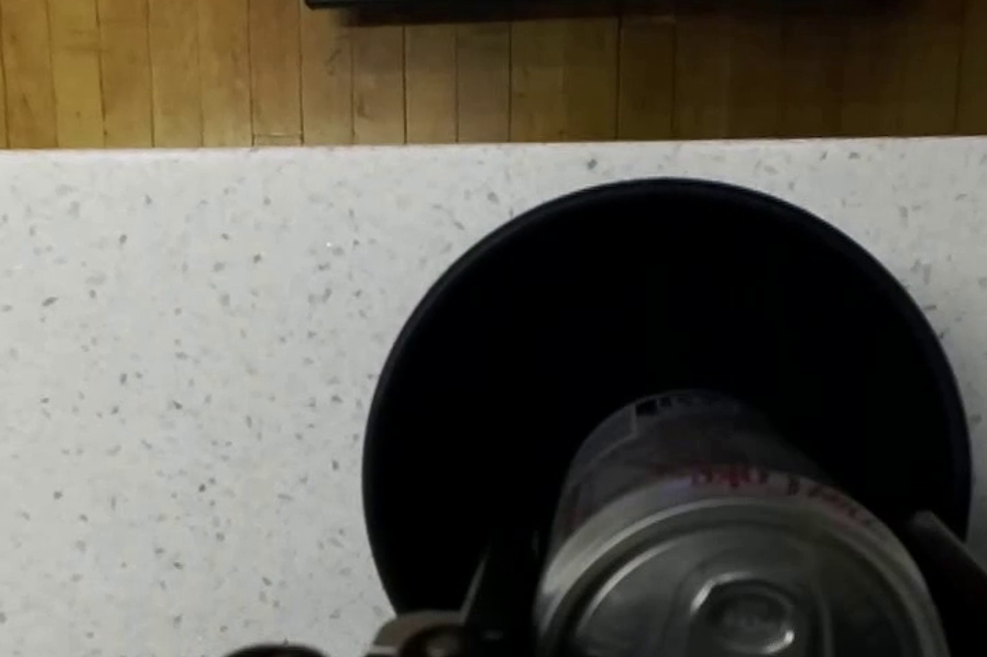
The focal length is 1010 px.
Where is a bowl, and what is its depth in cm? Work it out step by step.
Location: (666, 293)
Opposite edges: (367, 418), (936, 337)
Size in the image = √((936 - 367)² + (418 - 337)²) = 575 px
Real size ≈ 11.9 cm
Distance from the camera = focal length × real size / size in the image = 1010 × 11.9 / 575 = 20.9 cm
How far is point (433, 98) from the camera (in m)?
1.111
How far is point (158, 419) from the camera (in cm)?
27.7
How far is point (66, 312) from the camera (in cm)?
27.6
